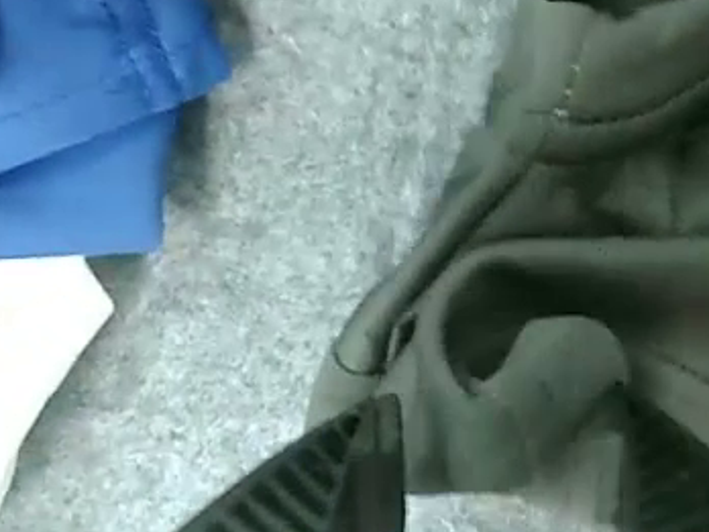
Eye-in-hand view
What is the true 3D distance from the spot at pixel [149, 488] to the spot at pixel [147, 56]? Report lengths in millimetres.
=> 97 mm.
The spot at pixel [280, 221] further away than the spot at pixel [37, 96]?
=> Yep.
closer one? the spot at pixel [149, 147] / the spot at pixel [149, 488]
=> The spot at pixel [149, 147].
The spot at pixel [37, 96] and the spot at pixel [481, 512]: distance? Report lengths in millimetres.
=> 122 mm.
